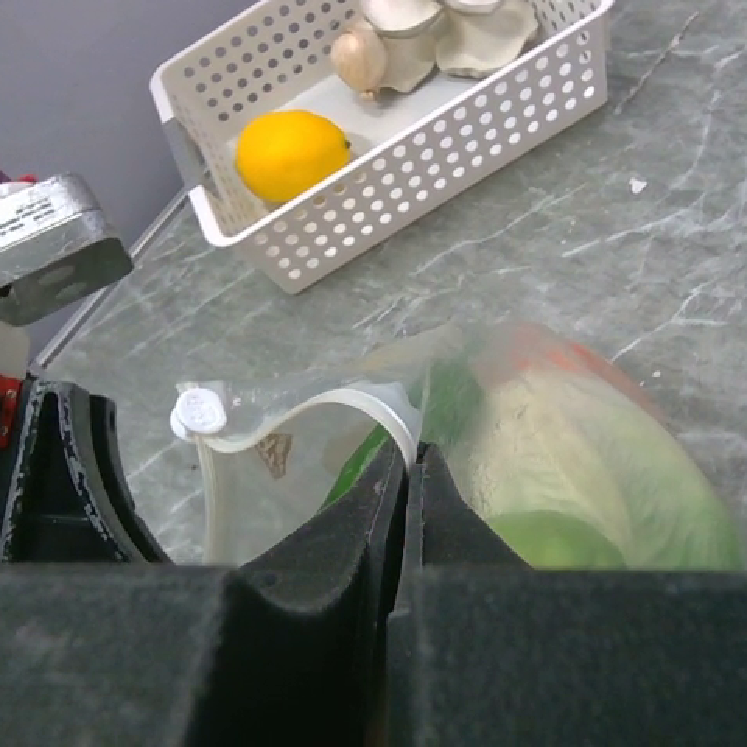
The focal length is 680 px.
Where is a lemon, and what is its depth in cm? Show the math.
Pixel: (294, 148)
Opposite edges: (243, 178), (330, 122)
Size in pixels = √((330 − 243)² + (178 − 122)²) = 103 px
Actual size ≈ 7.5 cm
Depth = focal length × actual size / size in pixels = 680 × 7.5 / 103 = 49.5 cm
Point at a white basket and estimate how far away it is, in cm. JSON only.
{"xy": [436, 139], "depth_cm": 42.8}
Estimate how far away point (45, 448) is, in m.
0.19
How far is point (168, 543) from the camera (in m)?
0.44
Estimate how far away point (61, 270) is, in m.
0.20
